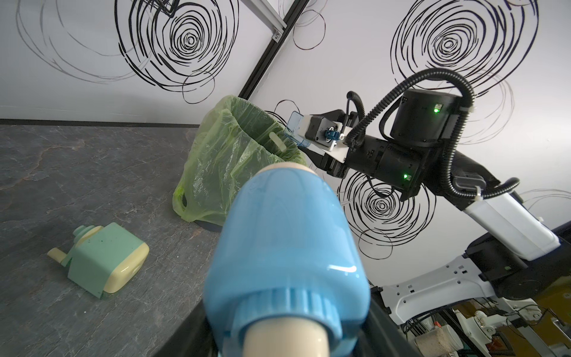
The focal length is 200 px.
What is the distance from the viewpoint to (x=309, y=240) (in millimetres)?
65

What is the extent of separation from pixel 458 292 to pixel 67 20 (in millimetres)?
873

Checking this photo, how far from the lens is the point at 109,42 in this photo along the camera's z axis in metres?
0.403

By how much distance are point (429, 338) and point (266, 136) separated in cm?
85.4

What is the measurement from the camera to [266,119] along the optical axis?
50.3 centimetres

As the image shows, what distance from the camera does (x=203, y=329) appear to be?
0.061m

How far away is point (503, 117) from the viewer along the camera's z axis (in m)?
0.559

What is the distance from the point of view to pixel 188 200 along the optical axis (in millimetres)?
361

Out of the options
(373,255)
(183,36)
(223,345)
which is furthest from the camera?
(373,255)

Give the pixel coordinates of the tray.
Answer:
[294, 128]

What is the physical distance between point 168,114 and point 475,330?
67.31 inches

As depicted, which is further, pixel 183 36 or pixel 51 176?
pixel 183 36

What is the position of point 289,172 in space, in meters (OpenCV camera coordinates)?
(0.003, -0.003, 0.097)

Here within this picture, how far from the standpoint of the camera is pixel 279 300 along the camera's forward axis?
0.182 feet

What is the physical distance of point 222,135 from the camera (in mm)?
333

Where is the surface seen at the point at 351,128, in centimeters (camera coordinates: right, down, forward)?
(10.6, -7.5, 31.1)

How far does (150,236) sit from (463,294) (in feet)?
2.080

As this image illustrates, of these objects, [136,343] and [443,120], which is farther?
[136,343]
